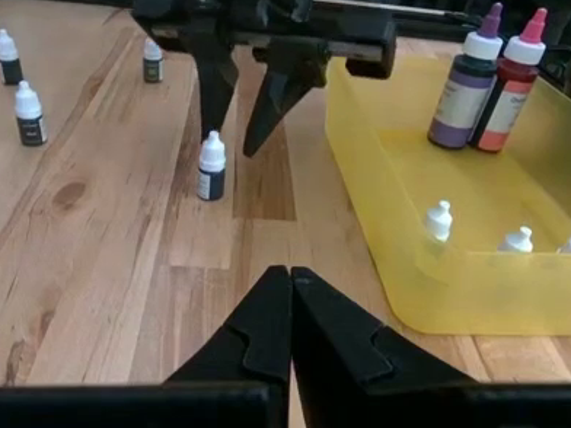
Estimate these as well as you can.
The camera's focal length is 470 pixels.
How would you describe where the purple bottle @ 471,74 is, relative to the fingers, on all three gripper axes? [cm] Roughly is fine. right: 18, up: 2, forward: 31
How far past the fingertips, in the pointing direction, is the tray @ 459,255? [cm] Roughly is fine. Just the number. 10
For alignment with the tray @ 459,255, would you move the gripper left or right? right
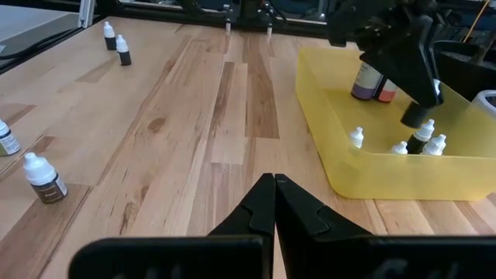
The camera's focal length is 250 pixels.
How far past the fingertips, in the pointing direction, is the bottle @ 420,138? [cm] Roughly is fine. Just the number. 16
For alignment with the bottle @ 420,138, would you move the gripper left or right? right
